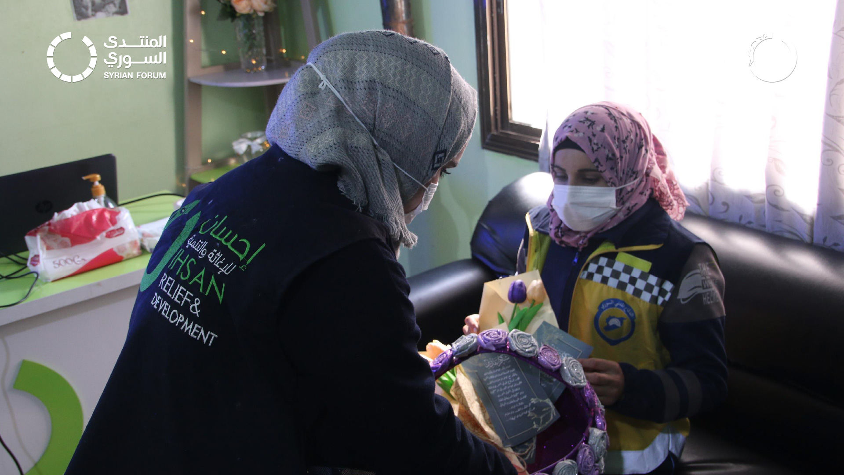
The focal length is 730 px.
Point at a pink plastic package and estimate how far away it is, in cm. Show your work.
Pixel: (82, 241)
Endpoints: (30, 255), (136, 227)
Span in the image = √((136 - 30)² + (255 - 227)²) = 110 px
Real span ≈ 22.6 cm
Distance = focal length · real span / span in the image = 730 · 22.6 / 110 = 150.0 cm
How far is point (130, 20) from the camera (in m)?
2.199
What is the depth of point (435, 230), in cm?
223.7
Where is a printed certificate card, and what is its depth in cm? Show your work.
Pixel: (511, 396)
Endpoints: (478, 355), (538, 432)
Span in the image = √((538 - 478)² + (432 - 355)²) = 98 px
Real span ≈ 13.7 cm
Distance = focal length · real span / span in the image = 730 · 13.7 / 98 = 102.1 cm
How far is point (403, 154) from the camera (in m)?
0.831
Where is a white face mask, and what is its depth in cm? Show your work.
Pixel: (585, 205)
Endpoints: (554, 208), (638, 180)
Span in the image = √((638 - 554)² + (208 - 180)²) = 89 px
Real span ≈ 14.1 cm
Distance = focal length · real span / span in the image = 730 · 14.1 / 89 = 115.7 cm
